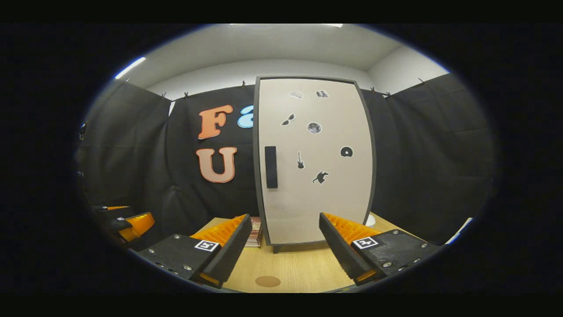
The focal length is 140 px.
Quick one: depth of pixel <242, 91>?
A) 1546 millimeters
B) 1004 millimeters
B)

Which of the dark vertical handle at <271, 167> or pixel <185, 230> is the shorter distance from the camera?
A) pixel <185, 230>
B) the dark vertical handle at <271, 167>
B)

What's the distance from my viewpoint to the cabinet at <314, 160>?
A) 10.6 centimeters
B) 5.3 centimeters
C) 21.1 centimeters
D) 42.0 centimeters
D)

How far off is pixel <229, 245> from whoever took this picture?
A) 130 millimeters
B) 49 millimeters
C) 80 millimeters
C)

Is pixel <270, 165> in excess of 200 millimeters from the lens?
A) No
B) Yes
B)

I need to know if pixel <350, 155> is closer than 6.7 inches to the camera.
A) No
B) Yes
A)

